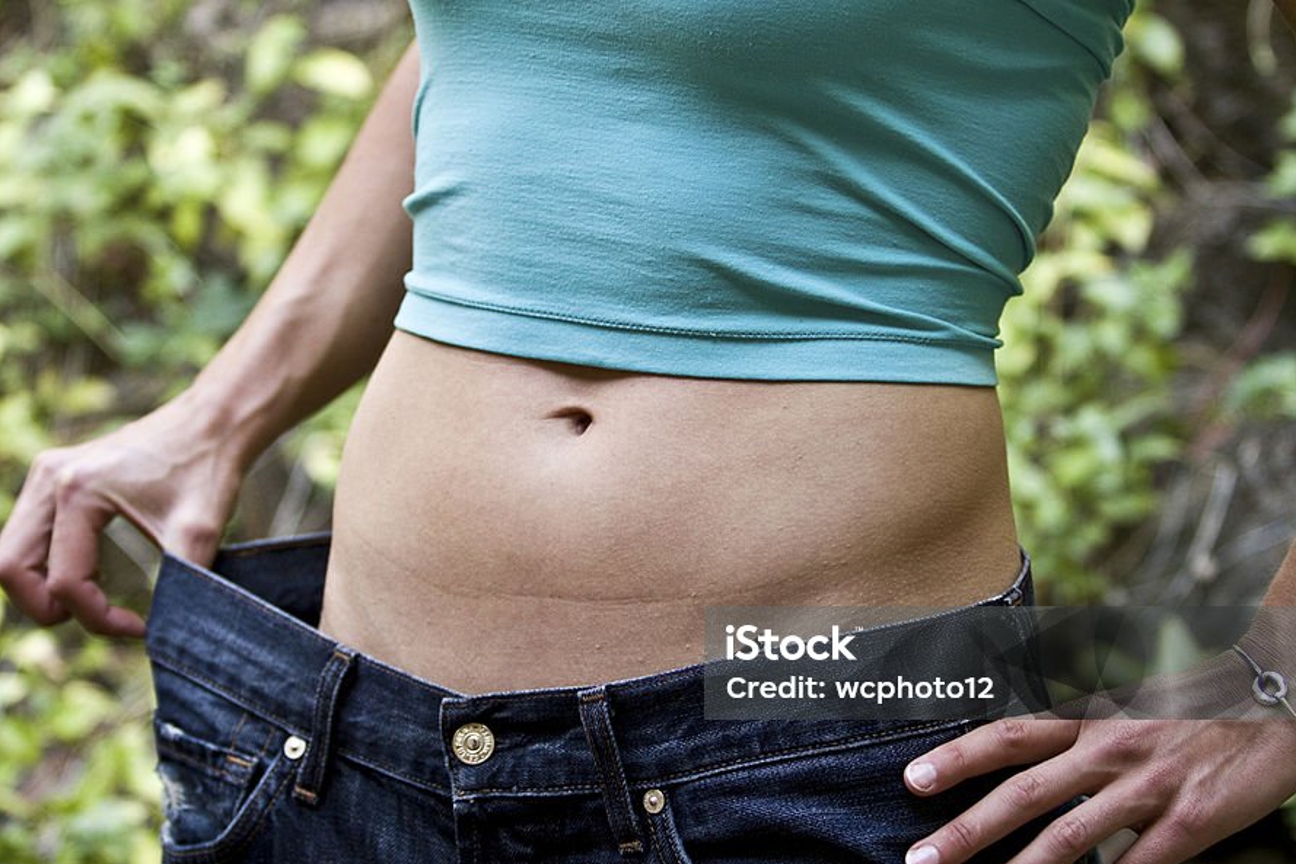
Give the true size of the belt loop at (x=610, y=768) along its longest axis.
~6.8cm

